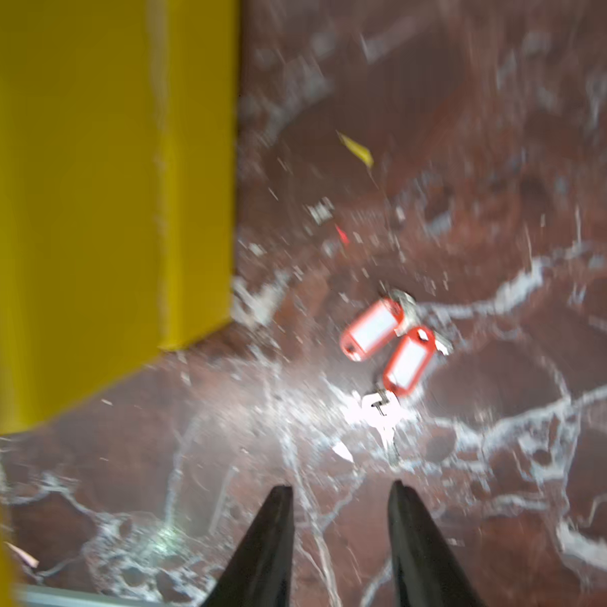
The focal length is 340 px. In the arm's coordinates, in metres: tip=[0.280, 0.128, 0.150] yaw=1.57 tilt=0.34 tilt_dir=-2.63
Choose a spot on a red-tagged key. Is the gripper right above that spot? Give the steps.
Red-tagged key: at (420, 344)
Going straight down, the gripper lands at: (376, 348)
Gap right in the image ≈ 0.029 m
Gap up in the image ≈ 0.004 m
Image right, in the arm's axes = (cos(yaw), sin(yaw)) = (cos(1.57), sin(1.57)) = (0.001, 1.000)
Image up, in the arm's axes = (-sin(yaw), cos(yaw)) = (-1.000, 0.001)
Move = gap right × image right + gap up × image up = 0.029 × (0.001, 1.000) + 0.004 × (-1.000, 0.001) = (-0.004, 0.029) m
New position = tip + move = (0.280, 0.128) + (-0.004, 0.029) = (0.276, 0.157) m
Length of the move = √((-0.004)² + 0.029²) = 0.029 m
Lined up (within 0.02 m)? 0.029 ≥ 0.02, so no
